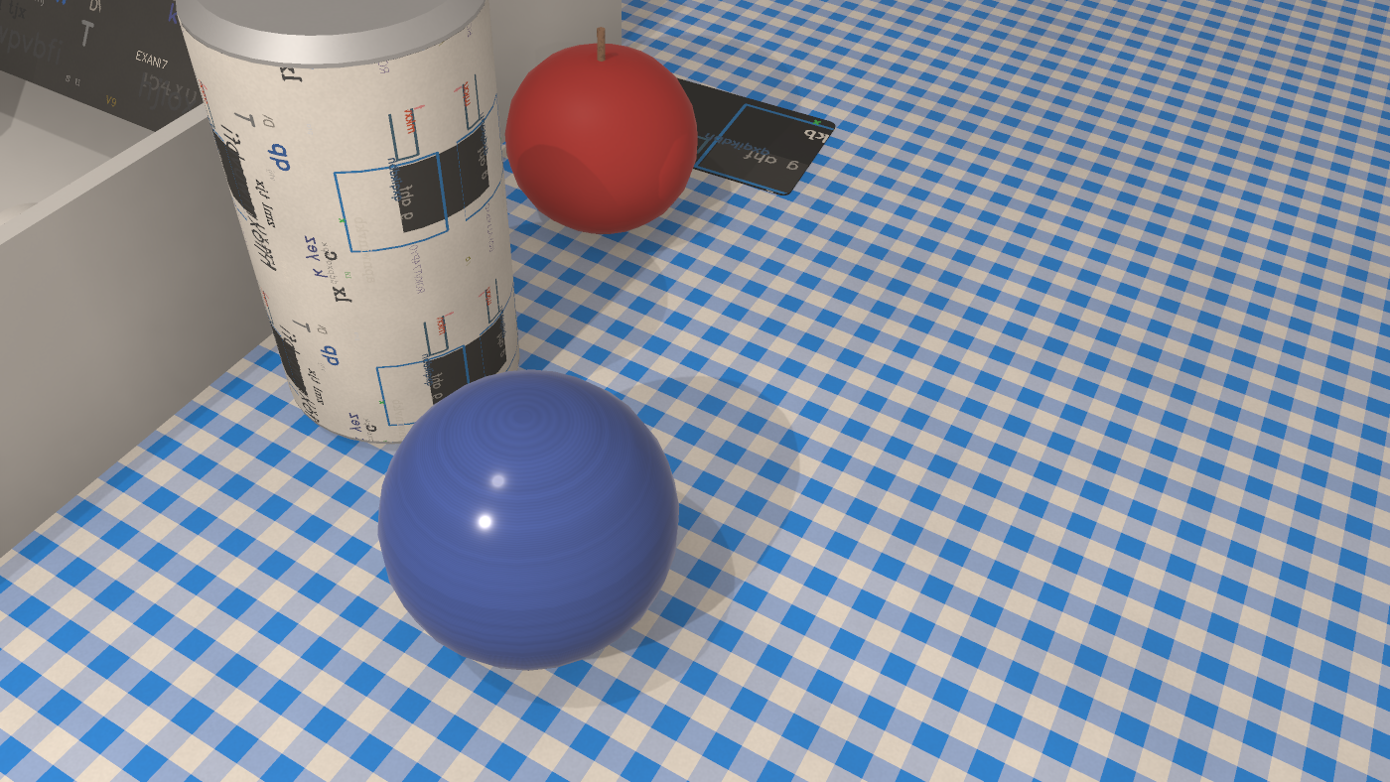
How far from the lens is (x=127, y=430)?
0.980 ft

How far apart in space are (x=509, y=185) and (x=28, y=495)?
184 millimetres

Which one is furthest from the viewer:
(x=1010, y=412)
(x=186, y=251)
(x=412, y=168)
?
(x=1010, y=412)

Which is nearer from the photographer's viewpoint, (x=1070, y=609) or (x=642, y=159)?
(x=1070, y=609)

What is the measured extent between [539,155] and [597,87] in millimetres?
27

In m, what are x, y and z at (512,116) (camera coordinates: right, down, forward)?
(-0.058, -0.087, 0.352)

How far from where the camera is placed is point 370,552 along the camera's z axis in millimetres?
283

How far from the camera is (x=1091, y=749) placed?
25.5cm

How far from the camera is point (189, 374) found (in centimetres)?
31.2

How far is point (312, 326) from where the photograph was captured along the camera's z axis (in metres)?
0.28

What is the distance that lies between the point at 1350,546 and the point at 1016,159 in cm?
18.7

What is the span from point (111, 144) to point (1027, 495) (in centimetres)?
33.3

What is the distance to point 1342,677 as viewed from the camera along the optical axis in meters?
0.27

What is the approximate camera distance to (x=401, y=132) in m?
0.24

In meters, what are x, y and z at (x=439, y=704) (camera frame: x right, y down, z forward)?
(-0.058, 0.072, 0.255)

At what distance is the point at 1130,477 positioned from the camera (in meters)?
0.31

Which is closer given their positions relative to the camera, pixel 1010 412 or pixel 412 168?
pixel 412 168

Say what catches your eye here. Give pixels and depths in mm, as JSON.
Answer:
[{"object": "can", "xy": [365, 195], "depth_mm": 245}]
